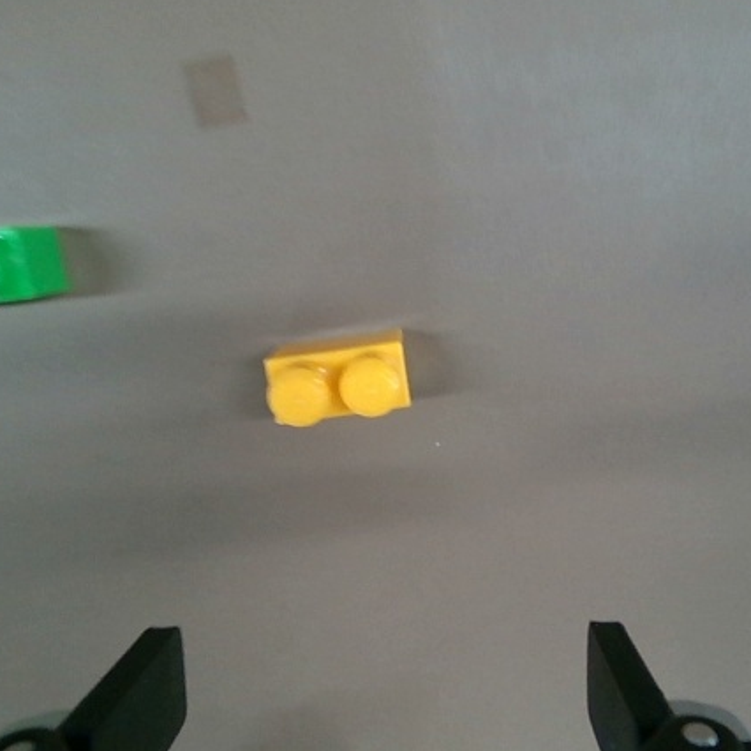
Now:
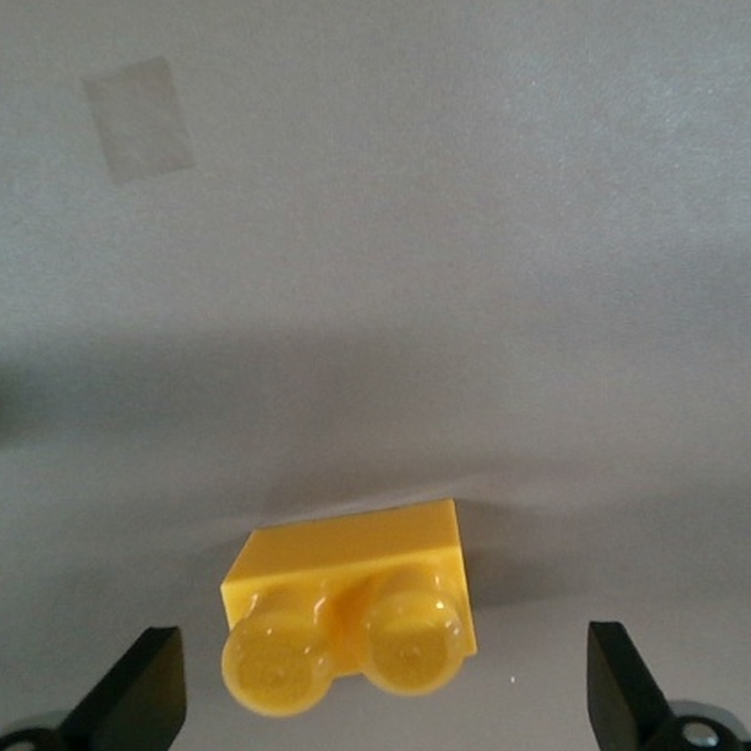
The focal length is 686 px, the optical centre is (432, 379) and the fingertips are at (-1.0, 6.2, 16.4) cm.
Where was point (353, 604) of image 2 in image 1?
[338, 374]
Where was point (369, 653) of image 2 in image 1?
[345, 397]
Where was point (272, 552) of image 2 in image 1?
[293, 350]
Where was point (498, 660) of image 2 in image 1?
[427, 430]
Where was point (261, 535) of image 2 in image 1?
[287, 345]
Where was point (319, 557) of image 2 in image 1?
[320, 351]
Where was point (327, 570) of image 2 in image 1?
[324, 355]
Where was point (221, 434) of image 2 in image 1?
[262, 284]
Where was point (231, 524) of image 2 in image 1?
[269, 339]
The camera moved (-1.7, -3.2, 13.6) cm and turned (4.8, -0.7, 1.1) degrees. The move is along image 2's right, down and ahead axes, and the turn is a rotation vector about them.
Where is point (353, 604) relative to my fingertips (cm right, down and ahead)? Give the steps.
Same point in image 1: (338, 374)
Lens distortion: small
With the camera's turn undone = (338, 374) rotated by (-4.8, 0.7, -1.1) degrees = (347, 433)
Disparity in y = 433 - 604 = -171 px
Pixels from centre = 433 - 379 = 54 px
Depth = (focal length * move down - pixels from centre * move ahead) / disparity = (686 * (-3.2) - 54 * 13.6) / (-171) = (-2195.2 - 734.4) / (-171) = -2929.6 / (-171) = 17.1 cm
Right of the camera = (x - centre x) * depth / focal length = (353 - 432) * 17.1 / 686 = -2.0 cm
Down from the camera = (y - centre y) * depth / focal length = (604 - 379) * 17.1 / 686 = 5.6 cm
Offset = (right, down, depth) - fingertips = (-2.0, 5.6, 17.1) - (-1.0, 6.2, 16.4) = (-1.0, -0.6, 0.7) cm
Between the fingers? maybe
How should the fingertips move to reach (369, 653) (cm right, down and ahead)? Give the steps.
Same point in image 1: (345, 397)
Lens distortion: small
With the camera's turn undone = (345, 397) rotated by (-4.8, 0.7, -1.1) degrees = (354, 456)
Disparity in y = 456 - 653 = -197 px
Pixels from centre = 456 - 379 = 77 px
Depth = (focal length * move down - pixels from centre * move ahead) / disparity = (686 * (-3.2) - 77 * 13.6) / (-197) = (-2195.2 - 1047.2) / (-197) = -3242.4 / (-197) = 16.5 cm
Right of the camera = (x - centre x) * depth / focal length = (369 - 432) * 16.5 / 686 = -1.5 cm
Down from the camera = (y - centre y) * depth / focal length = (653 - 379) * 16.5 / 686 = 6.6 cm
Offset = (right, down, depth) - fingertips = (-1.5, 6.6, 16.5) - (-1.0, 6.2, 16.4) = (-0.5, 0.4, 0.1) cm
Between the fingers? yes
